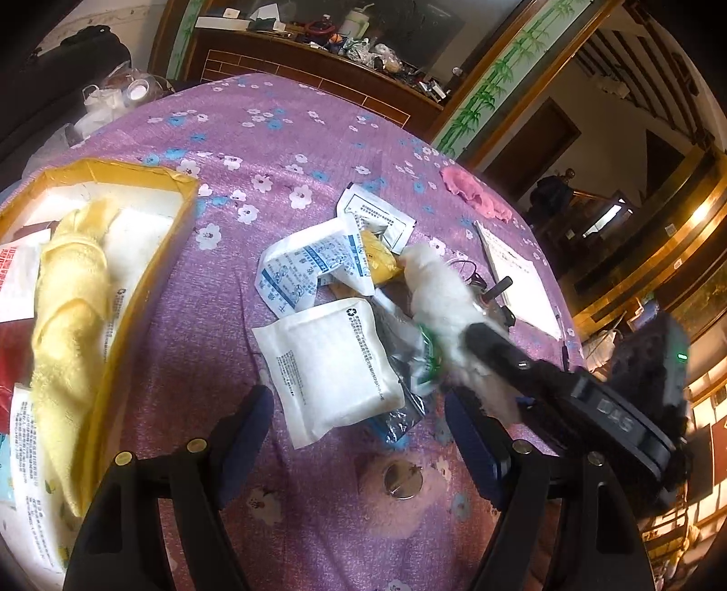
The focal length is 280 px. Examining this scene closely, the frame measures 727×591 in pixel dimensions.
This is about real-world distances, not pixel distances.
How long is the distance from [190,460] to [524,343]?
36.7 centimetres

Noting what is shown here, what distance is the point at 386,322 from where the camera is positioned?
16.7cm

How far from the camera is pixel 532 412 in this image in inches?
4.79

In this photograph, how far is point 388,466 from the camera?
0.473ft

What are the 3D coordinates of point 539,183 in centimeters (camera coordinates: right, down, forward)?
(208.6, -151.1, 247.7)

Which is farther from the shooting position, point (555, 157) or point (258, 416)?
point (555, 157)

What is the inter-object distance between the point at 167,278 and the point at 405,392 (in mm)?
172

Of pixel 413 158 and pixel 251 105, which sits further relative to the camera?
pixel 413 158

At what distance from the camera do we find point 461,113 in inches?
40.36

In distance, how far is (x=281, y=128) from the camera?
0.339 metres

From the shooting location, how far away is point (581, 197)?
2211 millimetres

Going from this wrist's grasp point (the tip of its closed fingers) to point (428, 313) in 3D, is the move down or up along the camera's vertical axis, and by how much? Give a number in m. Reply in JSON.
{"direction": "up", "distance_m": 0.035}

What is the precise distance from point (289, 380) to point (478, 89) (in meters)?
1.450

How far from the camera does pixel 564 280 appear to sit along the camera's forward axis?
1963 millimetres

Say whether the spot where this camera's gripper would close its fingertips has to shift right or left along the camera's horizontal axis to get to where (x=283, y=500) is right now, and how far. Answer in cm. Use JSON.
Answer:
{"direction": "left", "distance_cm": 4.0}

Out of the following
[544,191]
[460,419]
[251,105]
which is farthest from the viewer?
[544,191]

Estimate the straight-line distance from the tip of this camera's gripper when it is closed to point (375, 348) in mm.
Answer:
35

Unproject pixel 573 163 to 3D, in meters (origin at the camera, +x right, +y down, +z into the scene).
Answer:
(3.437, -2.403, 2.979)

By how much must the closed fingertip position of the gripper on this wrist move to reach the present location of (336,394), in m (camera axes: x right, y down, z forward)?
(-0.012, 0.010, 0.021)

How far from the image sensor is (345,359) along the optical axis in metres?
0.158

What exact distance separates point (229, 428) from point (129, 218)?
0.197 m

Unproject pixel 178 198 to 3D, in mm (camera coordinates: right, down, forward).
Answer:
(-134, -86, 163)

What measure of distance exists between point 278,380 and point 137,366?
8.8 centimetres

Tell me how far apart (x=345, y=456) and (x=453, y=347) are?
92 millimetres

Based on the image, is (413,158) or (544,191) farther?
(544,191)

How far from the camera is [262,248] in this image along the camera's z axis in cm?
21.0

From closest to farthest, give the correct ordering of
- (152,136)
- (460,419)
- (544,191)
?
1. (460,419)
2. (152,136)
3. (544,191)
